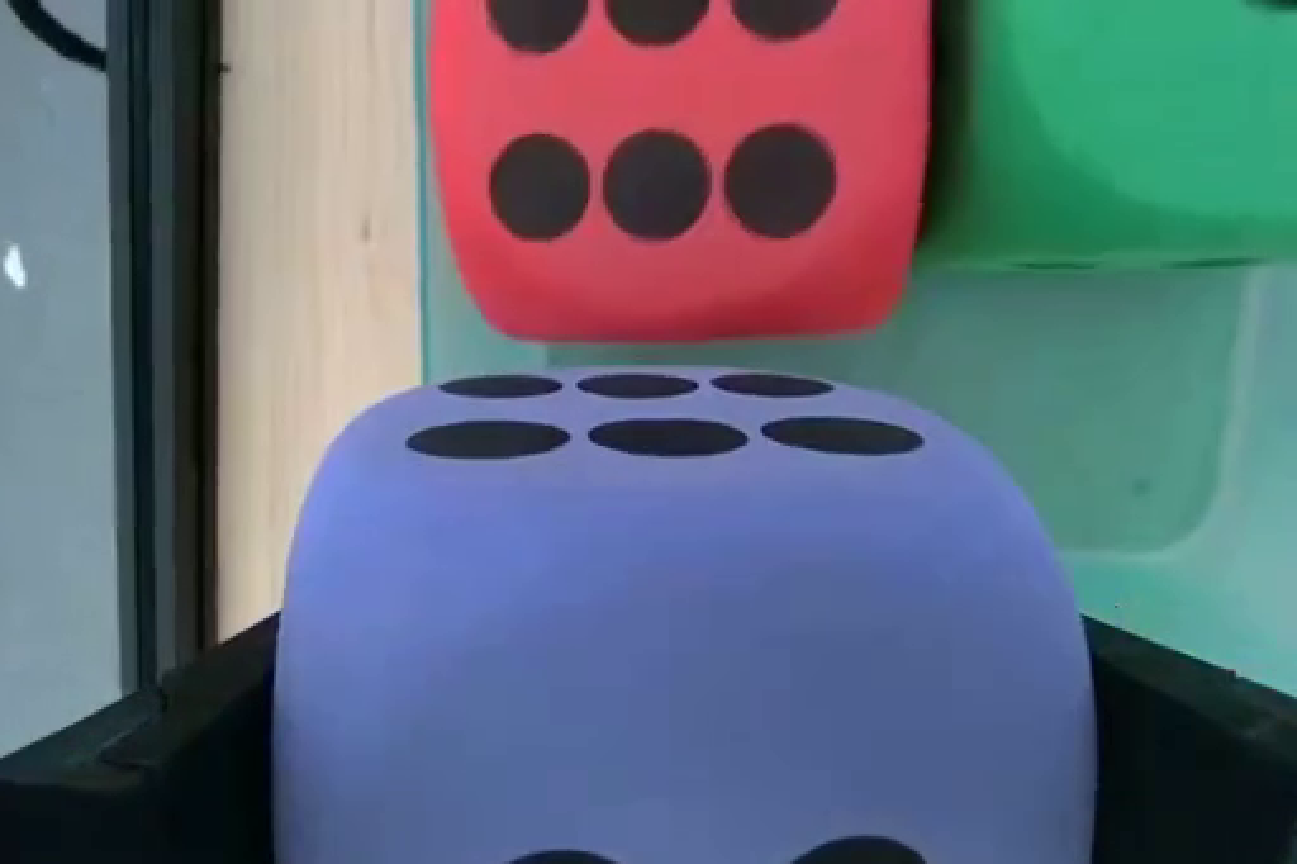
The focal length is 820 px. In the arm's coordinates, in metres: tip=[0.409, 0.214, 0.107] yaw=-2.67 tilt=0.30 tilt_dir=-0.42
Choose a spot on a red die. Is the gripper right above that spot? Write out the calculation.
Red die: pixel (664, 163)
Spot straight below the gripper: (670, 607)
Error right in the image ~ -0.003 m
Error up in the image ~ 0.061 m
Image right, in the arm's axes = (cos(yaw), sin(yaw)) = (cos(-2.67), sin(-2.67)) = (-0.891, -0.454)
Image up, in the arm's axes = (-sin(yaw), cos(yaw)) = (0.454, -0.891)
Move = error right * image right + error up * image up = -0.003 * (-0.891, -0.454) + 0.061 * (0.454, -0.891) = (0.030, -0.053) m
Goal = tip + move = (0.409, 0.214) + (0.030, -0.053) = (0.439, 0.161) m
Length of the move = sqrt(0.030**2 + (-0.053)**2) = 0.061 m
Lined up (within 0.02 m)? 0.061 >= 0.02, so no
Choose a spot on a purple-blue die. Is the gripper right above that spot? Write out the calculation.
Purple-blue die: pixel (677, 637)
Spot straight below the gripper: (670, 607)
Error right in the image ~ 0.005 m
Error up in the image ~ 0.011 m, ignoring height (the point only appears below the landing spot because of the viewpoint)
Image right, in the arm's axes = (cos(yaw), sin(yaw)) = (cos(-2.67), sin(-2.67)) = (-0.891, -0.454)
Image up, in the arm's axes = (-sin(yaw), cos(yaw)) = (0.454, -0.891)
Move = error right * image right + error up * image up = 0.005 * (-0.891, -0.454) + 0.011 * (0.454, -0.891) = (0.001, -0.012) m
Goal = tip + move = (0.409, 0.214) + (0.001, -0.012) = (0.410, 0.202) m
Length of the move = sqrt(0.001**2 + (-0.012)**2) = 0.012 m
Lined up (within 0.02 m)? 0.012 < 0.02, so yes
